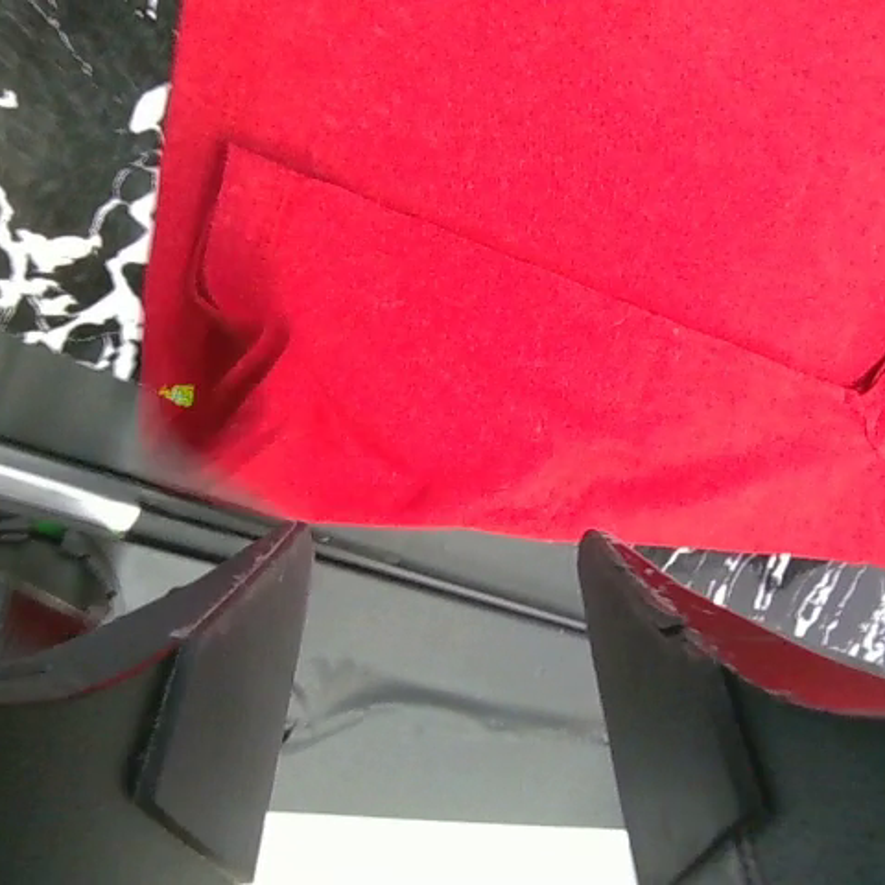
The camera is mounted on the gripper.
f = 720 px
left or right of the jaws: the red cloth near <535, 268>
right
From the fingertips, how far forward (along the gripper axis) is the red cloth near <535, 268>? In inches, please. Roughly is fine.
7
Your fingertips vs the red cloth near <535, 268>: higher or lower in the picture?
lower
